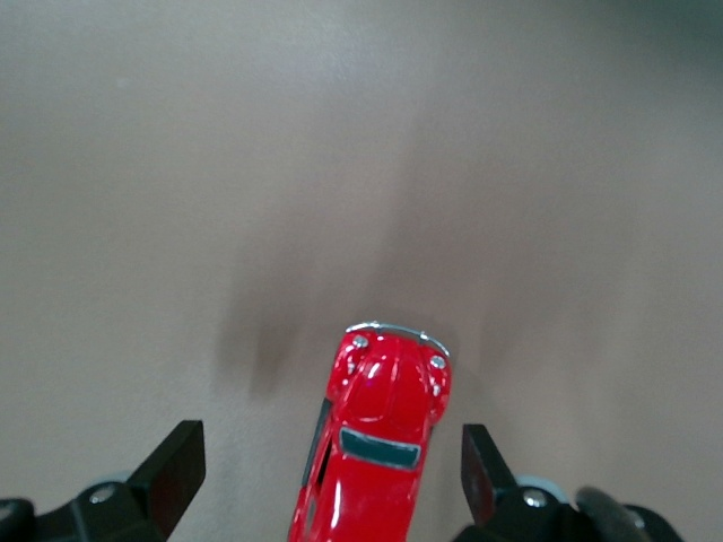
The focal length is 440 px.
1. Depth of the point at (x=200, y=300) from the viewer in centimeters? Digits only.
18
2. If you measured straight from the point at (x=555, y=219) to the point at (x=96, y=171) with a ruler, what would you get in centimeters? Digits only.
19
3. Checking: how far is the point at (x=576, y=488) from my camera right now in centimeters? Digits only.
18
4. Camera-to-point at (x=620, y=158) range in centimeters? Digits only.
18
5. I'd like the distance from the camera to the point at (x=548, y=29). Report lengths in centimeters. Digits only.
18
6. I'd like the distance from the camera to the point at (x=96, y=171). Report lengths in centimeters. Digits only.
18
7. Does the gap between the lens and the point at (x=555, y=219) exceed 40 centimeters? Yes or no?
no
